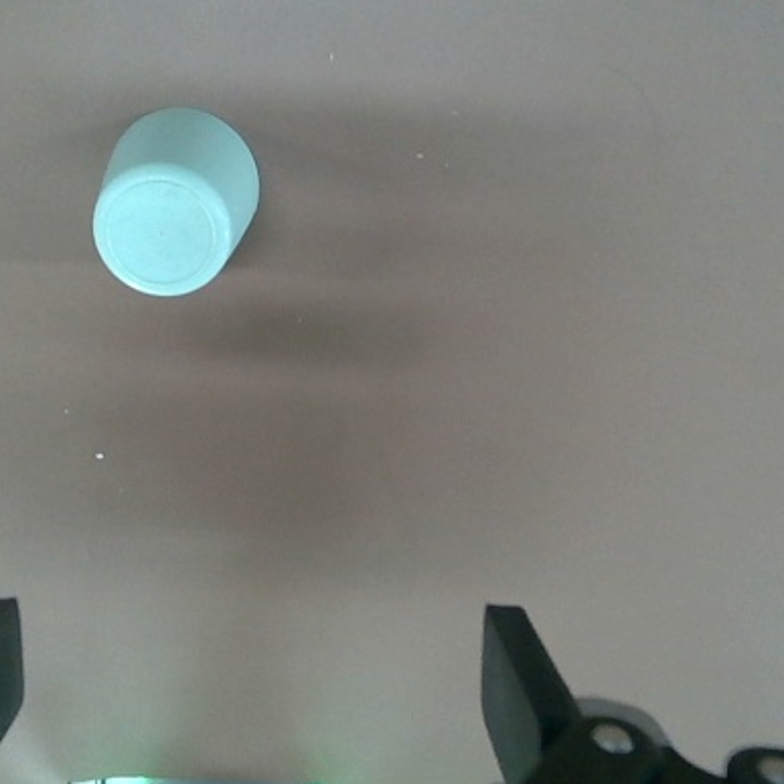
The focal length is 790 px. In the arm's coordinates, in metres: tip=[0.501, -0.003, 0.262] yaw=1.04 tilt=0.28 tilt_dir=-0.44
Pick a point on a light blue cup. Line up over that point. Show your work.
Light blue cup: at (181, 183)
Going straight down, the gripper lands at: (269, 254)
Error right in the image ≈ -0.032 m
Error up in the image ≈ 0.055 m
Image right, in the arm's axes = (cos(yaw), sin(yaw)) = (cos(1.04), sin(1.04)) = (0.506, 0.862)
Image up, in the arm's axes = (-sin(yaw), cos(yaw)) = (-0.862, 0.506)
Move = error right × image right + error up × image up = -0.032 × (0.506, 0.862) + 0.055 × (-0.862, 0.506) = (-0.064, 0.000) m
Target = tip + move = (0.501, -0.003) + (-0.064, 0.000) = (0.437, -0.003) m
Length of the move = √((-0.064)² + 0.000²) = 0.064 m
Lined up to begin with (within 0.02 m)? 0.064 ≥ 0.02, so no
